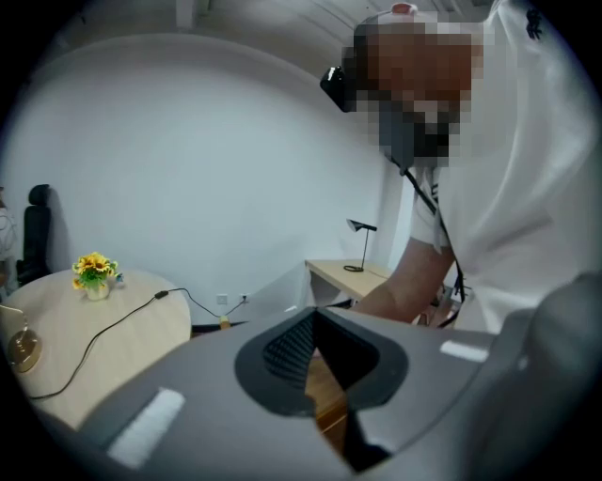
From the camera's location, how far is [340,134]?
52.45 inches

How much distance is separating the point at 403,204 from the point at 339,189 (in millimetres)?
1107

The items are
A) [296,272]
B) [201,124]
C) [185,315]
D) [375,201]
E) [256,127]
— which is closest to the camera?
[185,315]

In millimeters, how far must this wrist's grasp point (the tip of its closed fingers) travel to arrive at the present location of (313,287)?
1464

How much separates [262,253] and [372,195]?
5.076 ft

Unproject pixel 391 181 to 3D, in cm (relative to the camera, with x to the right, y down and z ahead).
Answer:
(128.4, -82.3, 183.7)

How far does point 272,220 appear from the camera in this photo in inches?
45.29

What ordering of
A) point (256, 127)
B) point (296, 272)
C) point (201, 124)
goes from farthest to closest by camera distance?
point (296, 272) → point (256, 127) → point (201, 124)

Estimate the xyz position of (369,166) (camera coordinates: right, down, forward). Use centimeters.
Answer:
(82.1, -90.6, 162.3)

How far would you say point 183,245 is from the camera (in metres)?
0.84

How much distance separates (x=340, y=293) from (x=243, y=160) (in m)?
1.81

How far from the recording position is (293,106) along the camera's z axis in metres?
1.02

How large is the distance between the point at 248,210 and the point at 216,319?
99.6 centimetres

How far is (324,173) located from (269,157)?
559 mm

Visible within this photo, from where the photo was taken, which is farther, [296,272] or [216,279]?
[296,272]

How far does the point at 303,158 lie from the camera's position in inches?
46.53

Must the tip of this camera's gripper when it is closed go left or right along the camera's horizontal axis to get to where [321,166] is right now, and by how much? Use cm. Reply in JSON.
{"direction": "right", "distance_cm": 14.8}

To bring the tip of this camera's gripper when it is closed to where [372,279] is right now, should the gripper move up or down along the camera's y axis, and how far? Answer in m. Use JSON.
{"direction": "down", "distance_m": 0.299}

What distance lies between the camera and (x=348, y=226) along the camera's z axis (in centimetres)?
159.8

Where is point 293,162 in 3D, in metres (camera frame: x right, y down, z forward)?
(-0.098, -0.656, 1.149)

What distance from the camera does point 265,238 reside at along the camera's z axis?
1.15 meters

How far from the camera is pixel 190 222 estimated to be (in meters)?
0.84

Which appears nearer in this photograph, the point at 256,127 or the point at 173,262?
the point at 173,262

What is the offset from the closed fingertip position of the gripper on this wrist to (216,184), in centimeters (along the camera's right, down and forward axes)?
(-64.4, -43.2, 78.1)

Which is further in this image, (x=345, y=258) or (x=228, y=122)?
(x=345, y=258)

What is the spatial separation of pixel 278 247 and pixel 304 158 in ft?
2.75

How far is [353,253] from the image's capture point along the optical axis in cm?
172.3
